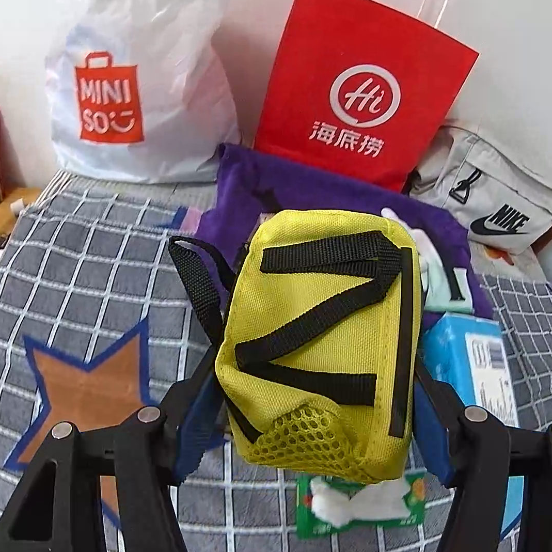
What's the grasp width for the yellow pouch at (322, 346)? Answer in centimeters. 6.5
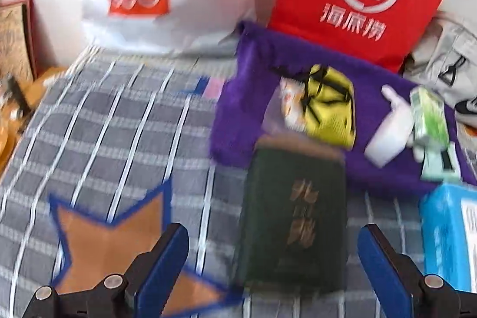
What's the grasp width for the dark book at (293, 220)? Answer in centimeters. 7.9
